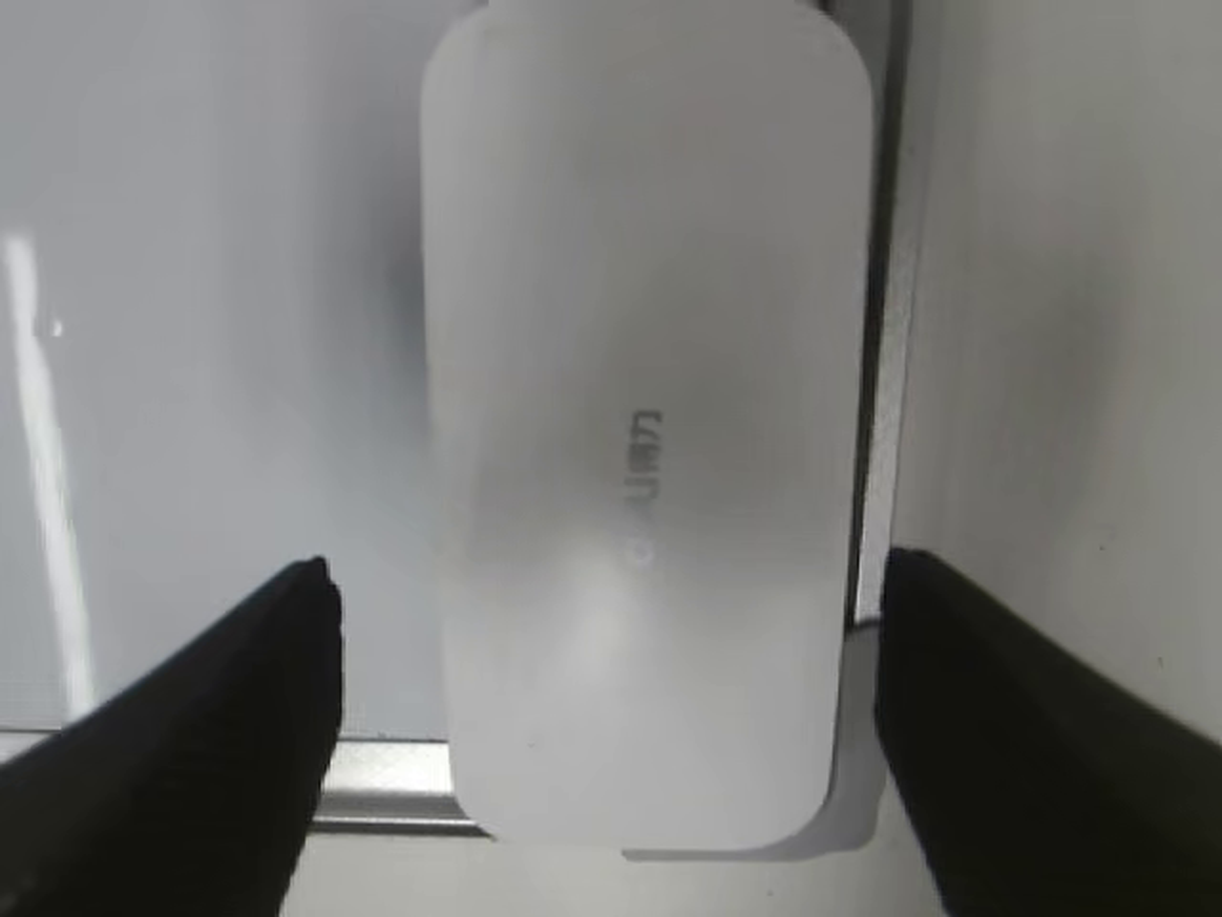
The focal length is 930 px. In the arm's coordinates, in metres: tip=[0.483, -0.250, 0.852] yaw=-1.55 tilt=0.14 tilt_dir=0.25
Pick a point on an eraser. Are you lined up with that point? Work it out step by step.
Eraser: at (642, 440)
Going straight down, the gripper lands at: (608, 533)
Error right in the picture ≈ 0.005 m
Error up in the picture ≈ 0.016 m
Picture right, in the arm's axes = (cos(yaw), sin(yaw)) = (cos(-1.55), sin(-1.55)) = (0.021, -1.000)
Picture up, in the arm's axes = (-sin(yaw), cos(yaw)) = (1.000, 0.021)
Move = error right × picture right + error up × picture up = 0.005 × (0.021, -1.000) + 0.016 × (1.000, 0.021) = (0.016, -0.005) m
New position = tip + move = (0.483, -0.250) + (0.016, -0.005) = (0.499, -0.255) m
Length of the move = √(0.016² + (-0.005)²) = 0.017 m
Lined up (within 0.02 m)? 0.017 < 0.02, so yes
